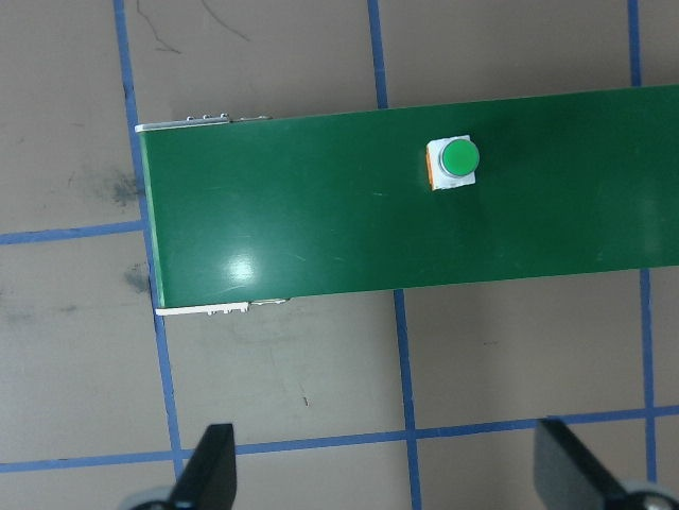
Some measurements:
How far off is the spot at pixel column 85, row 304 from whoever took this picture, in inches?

19.4

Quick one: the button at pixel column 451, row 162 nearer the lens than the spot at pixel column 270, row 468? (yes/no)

Yes.

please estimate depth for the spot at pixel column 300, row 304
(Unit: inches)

19.3

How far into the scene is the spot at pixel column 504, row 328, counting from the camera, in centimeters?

48.8

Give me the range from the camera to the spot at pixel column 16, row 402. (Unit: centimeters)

50.3

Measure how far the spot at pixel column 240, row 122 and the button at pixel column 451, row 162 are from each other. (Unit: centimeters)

17.6

